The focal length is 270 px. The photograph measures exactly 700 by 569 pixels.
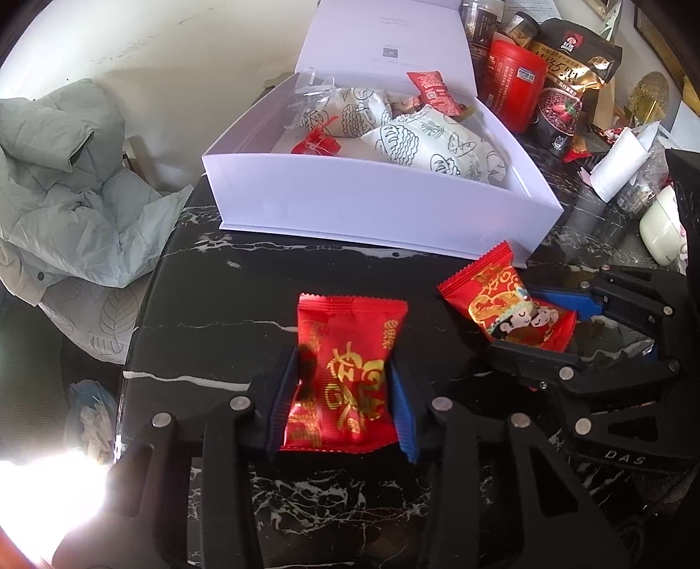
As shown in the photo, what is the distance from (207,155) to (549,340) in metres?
0.221

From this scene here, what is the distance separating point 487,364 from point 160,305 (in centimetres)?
19.8

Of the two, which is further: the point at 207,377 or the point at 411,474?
the point at 207,377

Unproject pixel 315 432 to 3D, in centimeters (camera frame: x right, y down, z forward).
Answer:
(-1.0, 6.0, 9.4)

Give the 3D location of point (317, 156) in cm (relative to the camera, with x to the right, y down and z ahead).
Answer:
(-1.2, -6.2, 12.4)

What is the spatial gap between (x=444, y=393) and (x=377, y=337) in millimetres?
51

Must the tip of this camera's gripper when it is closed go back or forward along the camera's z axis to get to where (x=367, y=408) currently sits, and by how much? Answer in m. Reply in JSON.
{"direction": "back", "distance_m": 0.037}

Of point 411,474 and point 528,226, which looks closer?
point 411,474

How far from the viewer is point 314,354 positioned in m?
0.106

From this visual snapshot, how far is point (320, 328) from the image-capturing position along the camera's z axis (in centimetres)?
11.2

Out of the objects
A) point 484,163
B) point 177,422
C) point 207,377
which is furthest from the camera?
point 484,163

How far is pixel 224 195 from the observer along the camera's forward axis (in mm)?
150

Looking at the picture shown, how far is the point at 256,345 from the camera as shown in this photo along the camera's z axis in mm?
132

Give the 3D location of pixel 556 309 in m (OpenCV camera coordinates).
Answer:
(0.124, 0.017, 0.118)

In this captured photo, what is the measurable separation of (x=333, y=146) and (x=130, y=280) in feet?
1.575

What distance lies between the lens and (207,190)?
20.2 centimetres

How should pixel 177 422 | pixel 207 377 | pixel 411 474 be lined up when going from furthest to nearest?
pixel 207 377 → pixel 411 474 → pixel 177 422

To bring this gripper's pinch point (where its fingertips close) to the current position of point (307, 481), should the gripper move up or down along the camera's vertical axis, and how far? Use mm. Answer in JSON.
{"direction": "down", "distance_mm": 56}

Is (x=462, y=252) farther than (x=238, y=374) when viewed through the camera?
Yes

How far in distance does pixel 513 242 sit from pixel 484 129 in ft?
0.547

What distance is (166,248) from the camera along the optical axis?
167 mm

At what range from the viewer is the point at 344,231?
16.6 centimetres

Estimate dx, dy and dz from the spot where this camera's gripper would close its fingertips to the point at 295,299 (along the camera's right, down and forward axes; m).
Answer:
(-0.026, -0.024, 0.017)

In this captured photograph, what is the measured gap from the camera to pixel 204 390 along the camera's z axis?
0.116 m

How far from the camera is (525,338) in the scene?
0.393 ft

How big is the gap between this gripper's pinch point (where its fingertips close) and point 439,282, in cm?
7.4

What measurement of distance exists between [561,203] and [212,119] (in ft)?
2.345
